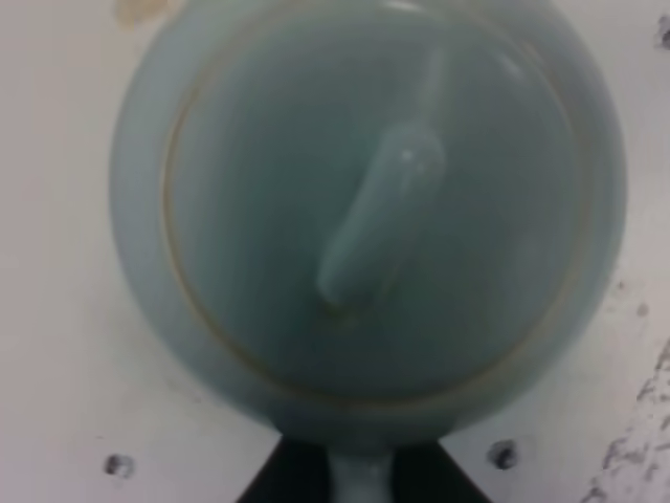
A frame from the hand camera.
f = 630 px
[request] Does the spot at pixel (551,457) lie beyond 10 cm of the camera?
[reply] yes
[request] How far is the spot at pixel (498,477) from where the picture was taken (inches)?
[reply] Looks like 9.2 in.
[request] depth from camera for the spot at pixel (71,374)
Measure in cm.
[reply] It's about 26.9 cm away.
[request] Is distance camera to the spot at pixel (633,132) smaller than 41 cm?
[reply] yes
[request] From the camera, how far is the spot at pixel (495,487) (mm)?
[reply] About 234 mm from the camera.
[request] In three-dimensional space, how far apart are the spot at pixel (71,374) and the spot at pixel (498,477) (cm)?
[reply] Approximately 17.7 cm.
